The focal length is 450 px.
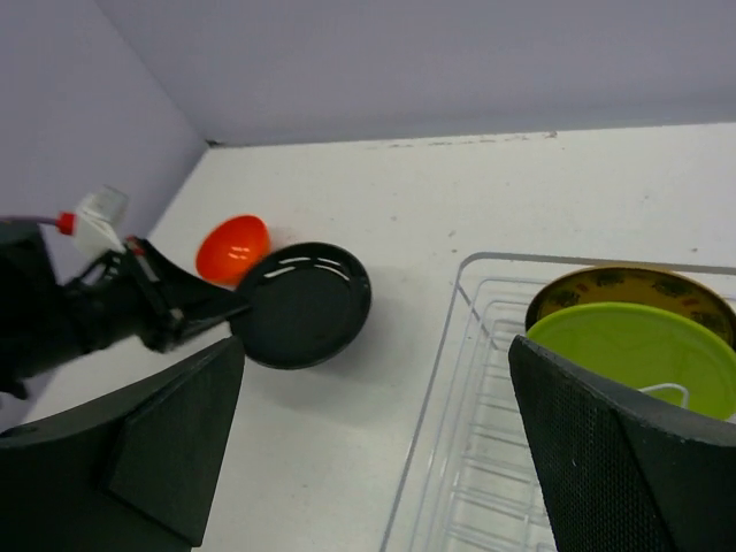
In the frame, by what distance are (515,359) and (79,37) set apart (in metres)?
0.875

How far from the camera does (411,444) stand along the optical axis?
0.439 metres

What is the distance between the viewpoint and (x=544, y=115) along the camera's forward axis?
623 millimetres

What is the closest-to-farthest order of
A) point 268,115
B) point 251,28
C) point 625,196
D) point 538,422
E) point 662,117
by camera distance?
point 538,422 < point 625,196 < point 662,117 < point 251,28 < point 268,115

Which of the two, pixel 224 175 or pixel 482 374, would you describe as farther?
pixel 224 175

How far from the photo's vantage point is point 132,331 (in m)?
0.393

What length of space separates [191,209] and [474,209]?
1.672 feet

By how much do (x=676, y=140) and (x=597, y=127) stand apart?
3.74 inches

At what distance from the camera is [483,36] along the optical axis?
0.566 m

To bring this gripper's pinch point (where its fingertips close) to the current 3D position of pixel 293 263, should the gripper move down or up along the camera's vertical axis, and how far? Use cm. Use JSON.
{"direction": "up", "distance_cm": 3.9}

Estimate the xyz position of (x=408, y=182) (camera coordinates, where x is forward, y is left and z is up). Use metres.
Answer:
(0.647, -0.045, 0.144)

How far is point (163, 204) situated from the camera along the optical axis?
87.7 cm

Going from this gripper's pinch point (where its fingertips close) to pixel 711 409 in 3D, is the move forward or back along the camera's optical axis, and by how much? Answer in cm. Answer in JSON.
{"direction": "forward", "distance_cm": 15.3}

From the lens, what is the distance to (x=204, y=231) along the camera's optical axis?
0.752m

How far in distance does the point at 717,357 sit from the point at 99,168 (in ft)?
2.858

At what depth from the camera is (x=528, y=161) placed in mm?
592

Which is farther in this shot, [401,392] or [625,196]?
[625,196]

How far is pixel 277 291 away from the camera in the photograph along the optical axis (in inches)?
19.12

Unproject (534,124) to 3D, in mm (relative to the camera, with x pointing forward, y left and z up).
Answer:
(626, -219, 221)

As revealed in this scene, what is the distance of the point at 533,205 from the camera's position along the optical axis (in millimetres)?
551

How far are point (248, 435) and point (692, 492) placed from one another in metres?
0.505

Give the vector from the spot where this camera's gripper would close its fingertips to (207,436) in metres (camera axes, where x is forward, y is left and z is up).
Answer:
(-0.031, 0.043, -0.022)

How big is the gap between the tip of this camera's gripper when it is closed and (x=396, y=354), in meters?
0.358

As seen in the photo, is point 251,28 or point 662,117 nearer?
point 662,117

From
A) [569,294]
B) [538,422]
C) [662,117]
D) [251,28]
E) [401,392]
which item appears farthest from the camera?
[251,28]

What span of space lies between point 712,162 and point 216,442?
0.588 meters

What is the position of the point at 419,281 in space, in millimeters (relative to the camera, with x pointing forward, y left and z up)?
(546, -50, 2)
